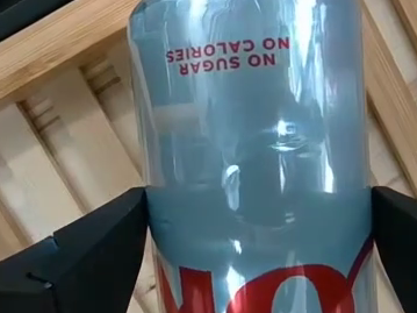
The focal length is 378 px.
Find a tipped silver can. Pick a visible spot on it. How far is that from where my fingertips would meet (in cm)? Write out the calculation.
Where the fingertips would meet: at (262, 206), depth ≈ 11.0 cm
Tipped silver can: at (253, 149), depth ≈ 8.1 cm
Ahead = object depth - fingertip depth = 8.1 - 11.0 = -2.9 cm
Right of the fingertips ≈ -0.4 cm
Down from the fingertips ≈ -1.7 cm
Distance = √(ahead² + right² + down²) = √((-2.9)² + (-0.4)² + (-1.7)²) = 3.4 cm
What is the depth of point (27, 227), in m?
0.118
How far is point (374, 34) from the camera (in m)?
0.115
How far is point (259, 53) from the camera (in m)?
0.080
